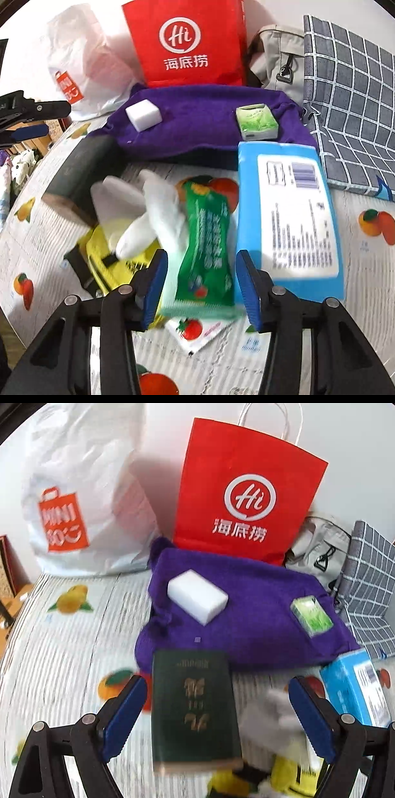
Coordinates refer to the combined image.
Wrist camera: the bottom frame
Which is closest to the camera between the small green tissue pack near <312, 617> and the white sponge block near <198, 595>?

the white sponge block

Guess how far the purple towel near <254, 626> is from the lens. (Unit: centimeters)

roughly 31.3 centimeters

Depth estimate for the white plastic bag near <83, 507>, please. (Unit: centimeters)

roughly 16.9 centimeters

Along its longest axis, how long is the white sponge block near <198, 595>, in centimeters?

roughly 8.7 centimeters

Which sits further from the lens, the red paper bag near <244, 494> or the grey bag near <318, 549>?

the grey bag

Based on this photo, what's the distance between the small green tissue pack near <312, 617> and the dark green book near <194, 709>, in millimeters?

roughly 268 millimeters

